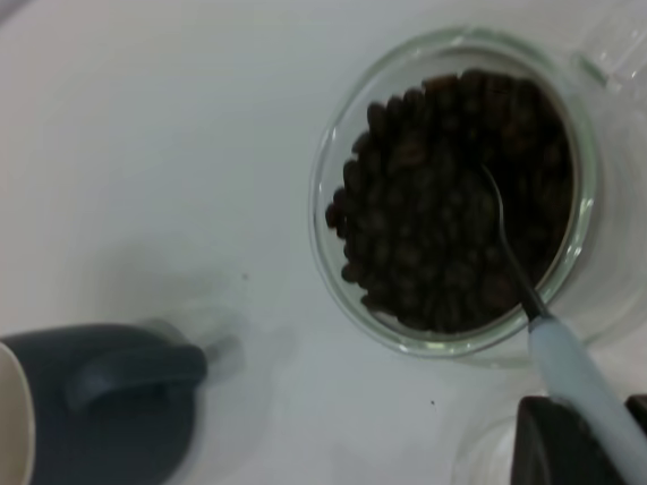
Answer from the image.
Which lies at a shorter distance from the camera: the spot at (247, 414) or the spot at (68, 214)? spot at (247, 414)
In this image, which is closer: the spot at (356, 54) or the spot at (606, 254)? spot at (606, 254)
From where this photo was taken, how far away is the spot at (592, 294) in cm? 23.9
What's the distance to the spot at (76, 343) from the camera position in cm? 31.7
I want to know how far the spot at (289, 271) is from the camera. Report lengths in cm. 32.7
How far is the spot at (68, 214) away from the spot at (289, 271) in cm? 19.5
